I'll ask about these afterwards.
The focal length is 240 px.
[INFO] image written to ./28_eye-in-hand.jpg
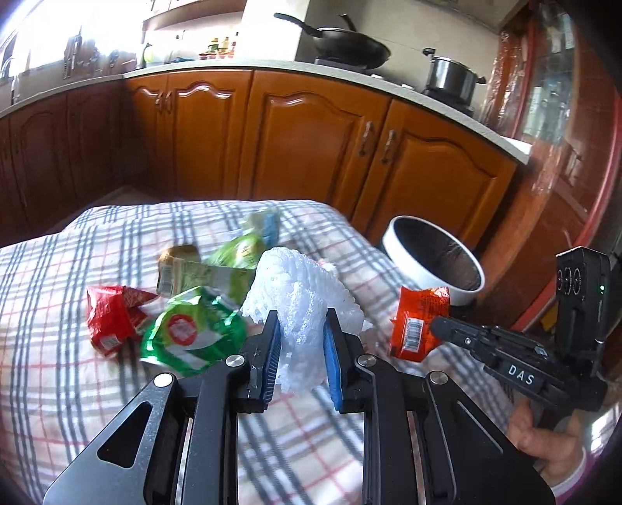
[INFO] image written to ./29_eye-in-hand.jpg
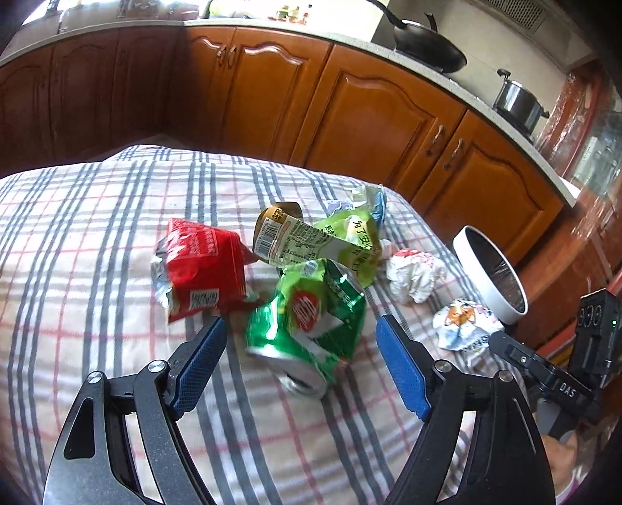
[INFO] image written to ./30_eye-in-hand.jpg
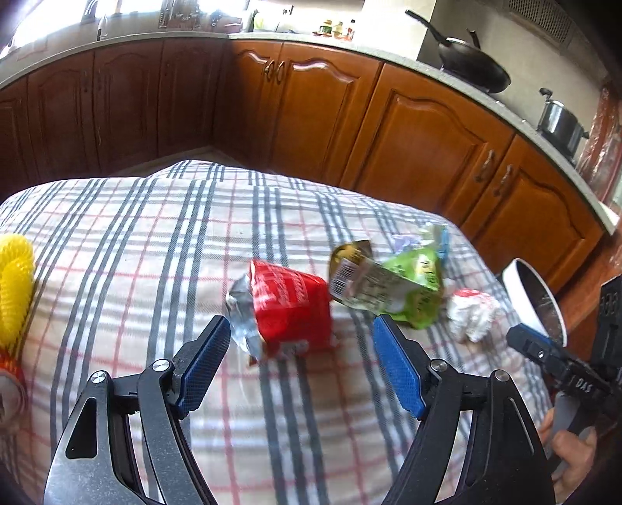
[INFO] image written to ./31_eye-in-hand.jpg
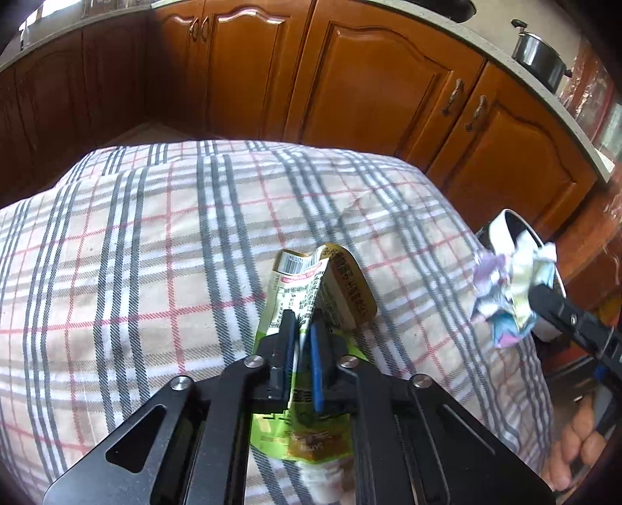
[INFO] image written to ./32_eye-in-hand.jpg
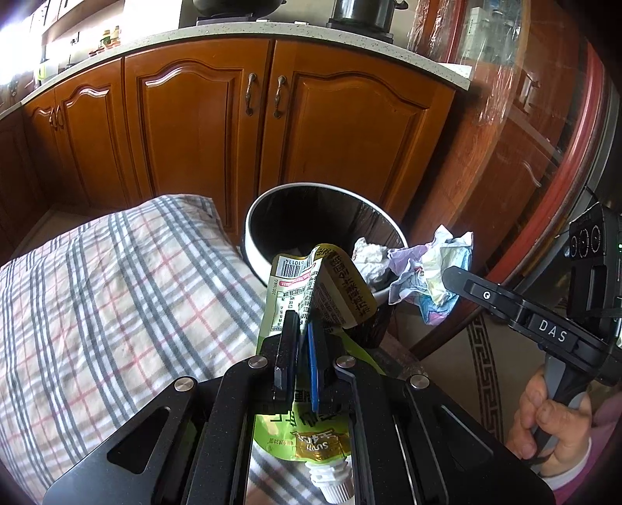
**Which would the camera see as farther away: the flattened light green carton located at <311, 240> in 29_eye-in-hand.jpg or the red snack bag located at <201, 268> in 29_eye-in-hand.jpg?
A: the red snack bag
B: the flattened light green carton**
B

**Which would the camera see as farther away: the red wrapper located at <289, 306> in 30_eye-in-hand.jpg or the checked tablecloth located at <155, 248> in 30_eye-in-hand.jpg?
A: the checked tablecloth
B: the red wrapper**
A

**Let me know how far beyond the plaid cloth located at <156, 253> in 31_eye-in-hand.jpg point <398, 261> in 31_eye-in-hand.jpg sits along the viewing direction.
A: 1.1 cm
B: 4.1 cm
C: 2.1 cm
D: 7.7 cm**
B

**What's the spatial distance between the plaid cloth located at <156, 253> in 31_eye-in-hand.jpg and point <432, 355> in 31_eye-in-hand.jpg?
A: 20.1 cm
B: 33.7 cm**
A

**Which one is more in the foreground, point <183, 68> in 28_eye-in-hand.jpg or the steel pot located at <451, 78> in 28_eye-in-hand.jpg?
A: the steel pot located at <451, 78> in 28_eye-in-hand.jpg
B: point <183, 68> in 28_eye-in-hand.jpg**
A

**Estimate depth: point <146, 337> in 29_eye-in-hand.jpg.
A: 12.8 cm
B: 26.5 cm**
A

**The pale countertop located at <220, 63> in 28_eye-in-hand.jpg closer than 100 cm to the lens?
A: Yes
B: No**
A

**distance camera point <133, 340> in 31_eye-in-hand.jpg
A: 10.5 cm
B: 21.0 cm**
A

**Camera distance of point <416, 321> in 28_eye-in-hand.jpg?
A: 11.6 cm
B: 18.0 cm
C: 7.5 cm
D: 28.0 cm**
B

